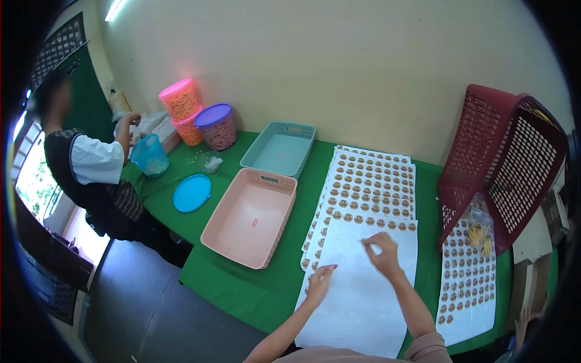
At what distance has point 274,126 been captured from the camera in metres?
0.87

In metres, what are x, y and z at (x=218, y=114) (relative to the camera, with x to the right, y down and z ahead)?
(-0.360, -0.288, 0.793)

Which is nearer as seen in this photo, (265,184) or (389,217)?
(389,217)

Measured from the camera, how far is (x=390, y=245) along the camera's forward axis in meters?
0.33

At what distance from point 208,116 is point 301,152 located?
478 millimetres

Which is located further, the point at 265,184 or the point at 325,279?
the point at 265,184

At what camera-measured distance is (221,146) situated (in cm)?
87.7

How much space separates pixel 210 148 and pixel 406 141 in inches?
69.12

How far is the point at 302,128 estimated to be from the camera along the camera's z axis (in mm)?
835

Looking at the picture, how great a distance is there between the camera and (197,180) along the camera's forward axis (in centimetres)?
75.6

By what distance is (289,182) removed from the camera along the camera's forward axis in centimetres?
64.1

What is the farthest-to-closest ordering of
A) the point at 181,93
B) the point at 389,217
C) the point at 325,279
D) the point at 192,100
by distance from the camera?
the point at 192,100
the point at 181,93
the point at 389,217
the point at 325,279

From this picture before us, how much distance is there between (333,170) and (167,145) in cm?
102.2

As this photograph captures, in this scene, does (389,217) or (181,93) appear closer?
(389,217)

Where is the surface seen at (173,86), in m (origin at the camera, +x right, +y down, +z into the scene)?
(-0.638, -0.464, 0.733)

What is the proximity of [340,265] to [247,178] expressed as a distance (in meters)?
0.45

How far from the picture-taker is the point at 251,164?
2.441ft

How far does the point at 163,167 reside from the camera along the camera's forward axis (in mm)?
826

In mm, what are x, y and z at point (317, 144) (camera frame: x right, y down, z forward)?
(101, -143, 845)

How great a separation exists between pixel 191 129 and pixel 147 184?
1.300ft

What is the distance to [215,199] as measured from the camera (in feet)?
2.33

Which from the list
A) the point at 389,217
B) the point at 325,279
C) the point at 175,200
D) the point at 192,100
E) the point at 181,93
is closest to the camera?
the point at 325,279

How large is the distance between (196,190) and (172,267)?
1.00 meters
